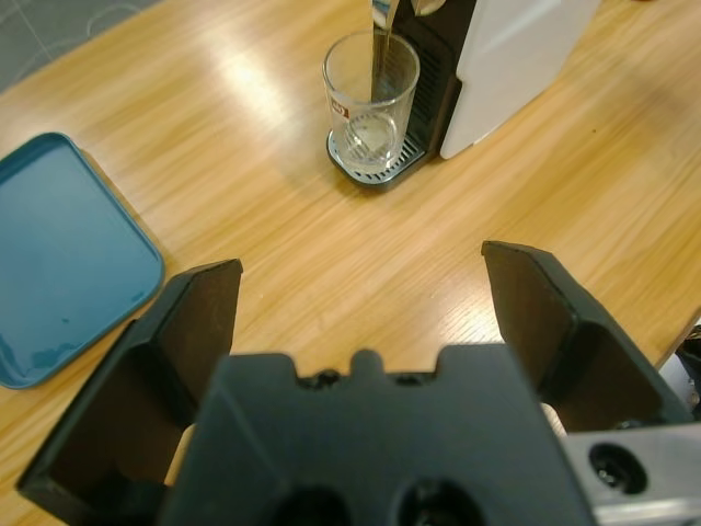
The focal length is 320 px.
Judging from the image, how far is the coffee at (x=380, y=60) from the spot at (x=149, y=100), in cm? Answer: 27.1
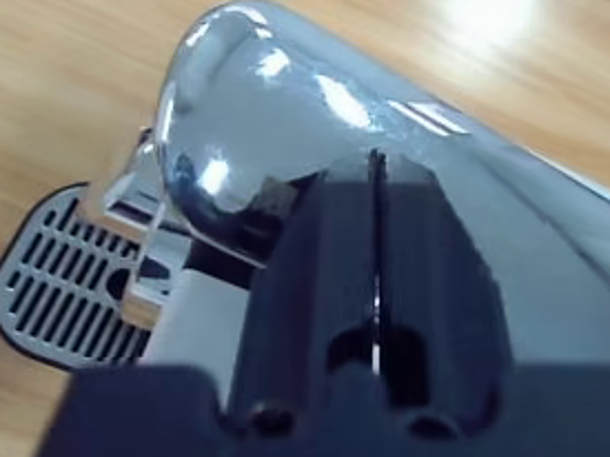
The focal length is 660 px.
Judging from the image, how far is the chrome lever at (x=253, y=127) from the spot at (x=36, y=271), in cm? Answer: 20.9
